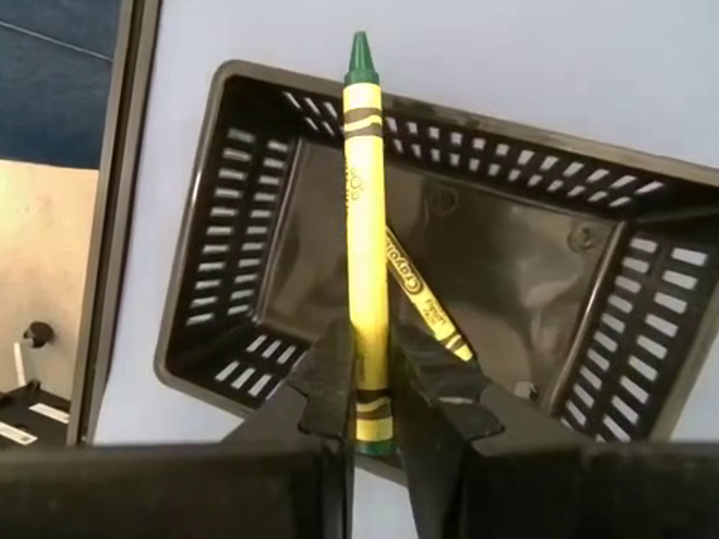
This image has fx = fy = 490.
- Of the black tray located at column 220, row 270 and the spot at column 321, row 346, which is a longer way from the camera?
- The black tray located at column 220, row 270.
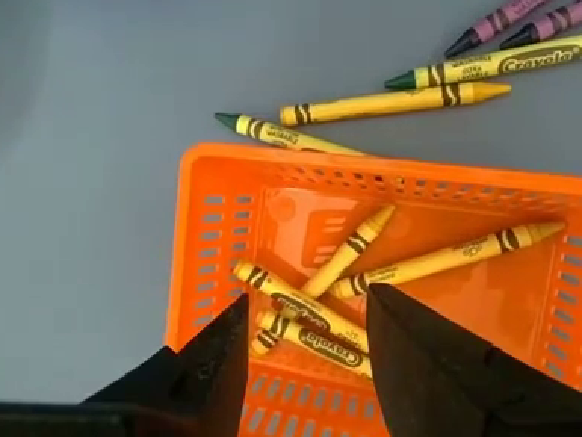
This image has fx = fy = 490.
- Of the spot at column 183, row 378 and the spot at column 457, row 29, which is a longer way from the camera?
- The spot at column 457, row 29.
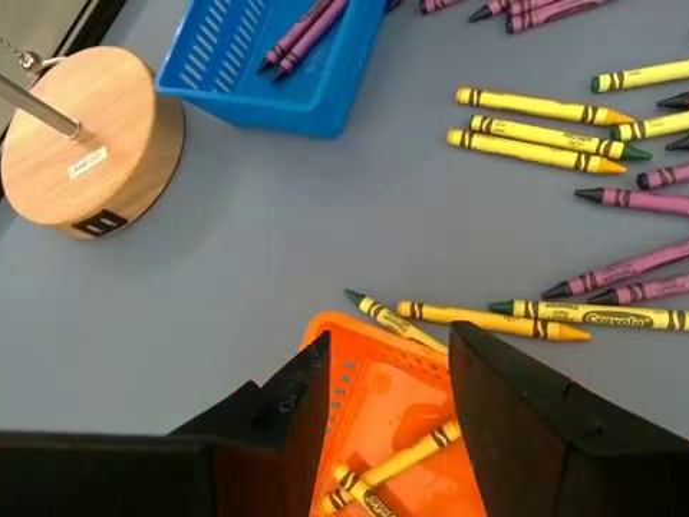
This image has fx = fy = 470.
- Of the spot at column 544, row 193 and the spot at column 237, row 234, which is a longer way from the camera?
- The spot at column 237, row 234.
